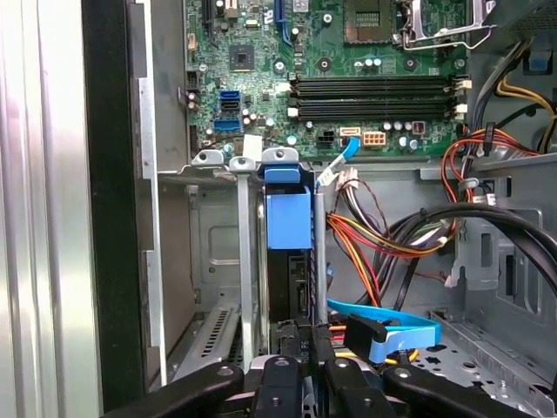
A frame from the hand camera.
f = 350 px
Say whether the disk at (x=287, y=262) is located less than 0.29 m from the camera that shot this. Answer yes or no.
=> Yes
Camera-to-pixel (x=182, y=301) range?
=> 0.268 m
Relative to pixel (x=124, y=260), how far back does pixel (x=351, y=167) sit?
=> 0.154 m
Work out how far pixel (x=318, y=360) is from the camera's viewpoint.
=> 0.114 m
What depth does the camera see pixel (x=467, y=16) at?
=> 0.285 m
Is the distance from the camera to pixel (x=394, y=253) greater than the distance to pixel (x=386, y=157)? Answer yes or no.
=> No
